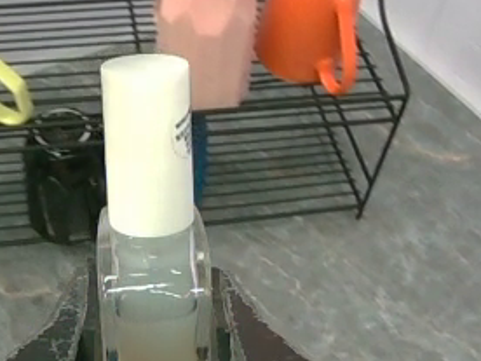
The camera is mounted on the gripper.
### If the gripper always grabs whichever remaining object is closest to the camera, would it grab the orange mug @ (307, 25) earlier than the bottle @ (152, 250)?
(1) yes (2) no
(2)

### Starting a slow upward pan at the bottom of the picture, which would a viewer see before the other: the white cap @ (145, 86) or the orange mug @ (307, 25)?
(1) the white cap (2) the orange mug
(1)

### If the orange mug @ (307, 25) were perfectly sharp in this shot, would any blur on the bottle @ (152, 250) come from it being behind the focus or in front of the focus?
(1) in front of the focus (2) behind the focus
(1)

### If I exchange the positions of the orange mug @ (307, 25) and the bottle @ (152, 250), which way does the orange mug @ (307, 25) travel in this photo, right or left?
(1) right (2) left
(2)

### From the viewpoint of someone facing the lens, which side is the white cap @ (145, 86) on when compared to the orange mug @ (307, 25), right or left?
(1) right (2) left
(1)

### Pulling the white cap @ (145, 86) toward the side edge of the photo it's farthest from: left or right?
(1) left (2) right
(2)

